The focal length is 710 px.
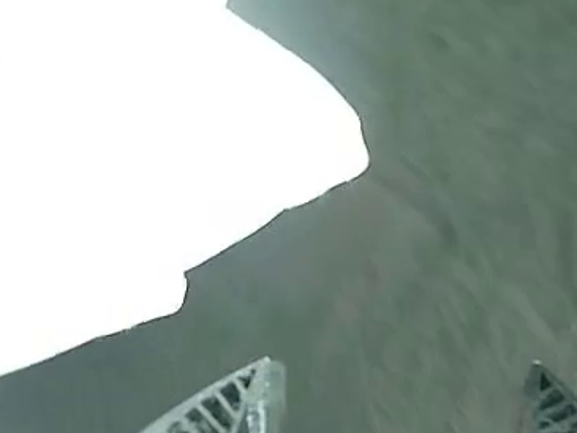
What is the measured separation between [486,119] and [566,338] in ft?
0.187

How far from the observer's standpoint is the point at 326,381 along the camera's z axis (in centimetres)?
17.6

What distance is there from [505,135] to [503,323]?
0.045 metres

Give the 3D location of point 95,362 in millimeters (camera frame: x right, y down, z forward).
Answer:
(-48, 37, 179)

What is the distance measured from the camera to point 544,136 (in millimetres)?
164

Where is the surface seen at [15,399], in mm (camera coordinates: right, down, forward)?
(-69, 46, 182)

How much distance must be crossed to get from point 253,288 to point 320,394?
0.032 meters

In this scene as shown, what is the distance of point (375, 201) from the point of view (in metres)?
0.168

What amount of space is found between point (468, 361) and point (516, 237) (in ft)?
0.107

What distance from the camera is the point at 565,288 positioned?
0.551 ft

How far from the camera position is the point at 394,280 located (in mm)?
171

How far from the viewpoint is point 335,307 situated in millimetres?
173

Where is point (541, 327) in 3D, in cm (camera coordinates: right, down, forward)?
(6.2, 2.7, 17.0)

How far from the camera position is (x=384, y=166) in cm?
16.7

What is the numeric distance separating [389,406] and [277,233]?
2.06 inches

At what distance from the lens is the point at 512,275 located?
16.9 cm

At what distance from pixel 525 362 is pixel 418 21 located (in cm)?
8.5

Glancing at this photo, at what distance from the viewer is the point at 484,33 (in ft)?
0.531
